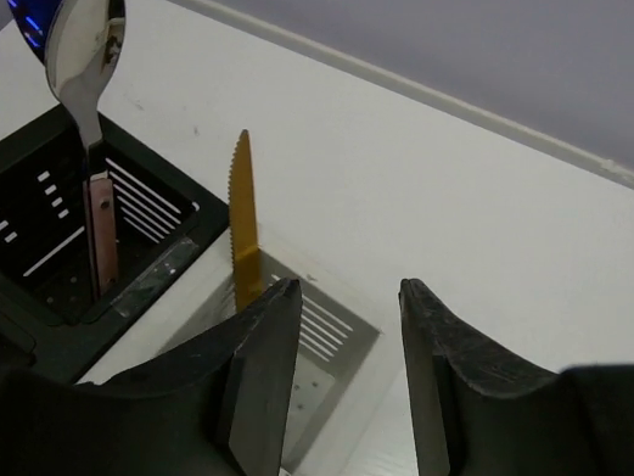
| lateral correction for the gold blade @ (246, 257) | left |
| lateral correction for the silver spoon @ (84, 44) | left |
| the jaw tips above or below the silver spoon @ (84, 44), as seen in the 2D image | below |
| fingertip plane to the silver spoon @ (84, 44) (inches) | 5 |
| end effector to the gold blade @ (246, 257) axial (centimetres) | 5 |
